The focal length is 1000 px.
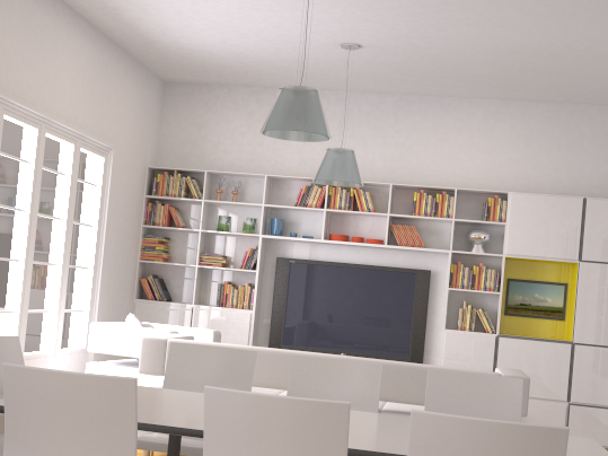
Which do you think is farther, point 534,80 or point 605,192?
point 605,192

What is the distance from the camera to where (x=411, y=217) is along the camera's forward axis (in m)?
10.5

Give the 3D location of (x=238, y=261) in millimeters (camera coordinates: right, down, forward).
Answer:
(-723, 368, 11009)

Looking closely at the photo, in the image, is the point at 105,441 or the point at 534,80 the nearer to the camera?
the point at 105,441

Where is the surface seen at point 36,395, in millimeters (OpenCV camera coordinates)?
(-890, 558, 3279)

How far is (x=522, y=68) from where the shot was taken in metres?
9.37

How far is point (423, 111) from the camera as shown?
10.9 m

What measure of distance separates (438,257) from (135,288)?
3.28 m

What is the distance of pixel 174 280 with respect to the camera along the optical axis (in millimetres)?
11094

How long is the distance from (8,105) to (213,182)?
3.90 meters

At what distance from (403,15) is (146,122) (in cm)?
380

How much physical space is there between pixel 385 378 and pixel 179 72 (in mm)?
5318

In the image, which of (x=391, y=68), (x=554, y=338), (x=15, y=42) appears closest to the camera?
(x=15, y=42)

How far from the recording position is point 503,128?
35.4ft

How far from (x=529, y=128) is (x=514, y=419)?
628 cm

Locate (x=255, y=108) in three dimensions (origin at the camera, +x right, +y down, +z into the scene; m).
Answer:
(-0.55, -1.33, 11.21)

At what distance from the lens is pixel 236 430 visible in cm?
320

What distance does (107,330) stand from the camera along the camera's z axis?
27.5 ft

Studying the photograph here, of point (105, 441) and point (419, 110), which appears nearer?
point (105, 441)

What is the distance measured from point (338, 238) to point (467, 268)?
1.37 metres

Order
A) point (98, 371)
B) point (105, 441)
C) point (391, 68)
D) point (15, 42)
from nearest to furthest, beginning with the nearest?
point (105, 441) < point (15, 42) < point (98, 371) < point (391, 68)

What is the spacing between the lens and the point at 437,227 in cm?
1074

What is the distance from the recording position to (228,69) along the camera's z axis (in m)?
10.4
